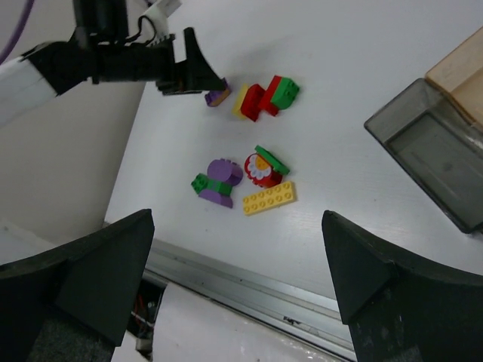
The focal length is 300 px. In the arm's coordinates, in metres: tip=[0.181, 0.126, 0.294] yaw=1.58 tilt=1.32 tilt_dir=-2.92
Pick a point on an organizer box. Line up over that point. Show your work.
Organizer box: pixel (434, 147)
Where the gripper would land: (390, 261)
Error right in the picture ≈ 0.071 m
Error up in the picture ≈ 0.130 m
Picture right, in the arm's axes = (cos(yaw), sin(yaw)) = (cos(1.58), sin(1.58)) = (-0.009, 1.000)
Picture up, in the arm's axes = (-sin(yaw), cos(yaw)) = (-1.000, -0.009)
Move = error right × picture right + error up × picture up = 0.071 × (-0.009, 1.000) + 0.130 × (-1.000, -0.009) = (-0.131, 0.070) m
Target = tip + move = (0.181, 0.126) + (-0.131, 0.070) = (0.050, 0.196) m
Length of the move = √((-0.131)² + 0.070²) = 0.149 m
Lined up to begin with (within 0.02 m)? 0.149 ≥ 0.02, so no
